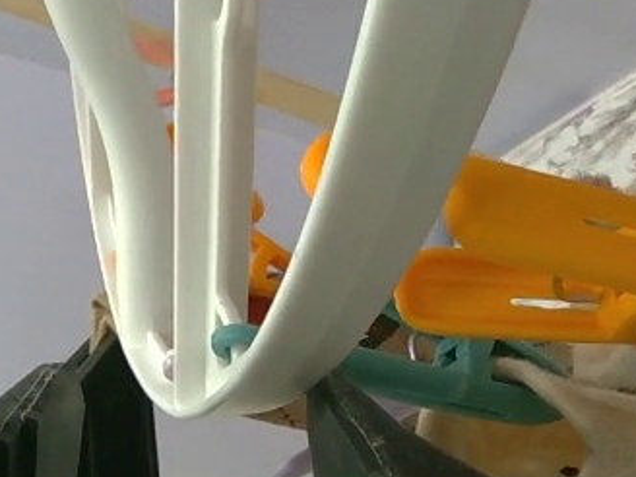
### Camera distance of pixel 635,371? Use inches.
6.4 in

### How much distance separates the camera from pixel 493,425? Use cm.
17.1 cm

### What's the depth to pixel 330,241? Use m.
0.106 m

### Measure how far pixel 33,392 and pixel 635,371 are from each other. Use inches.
4.7 in

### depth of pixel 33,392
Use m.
0.120 m

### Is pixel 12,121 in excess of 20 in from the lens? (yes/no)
yes

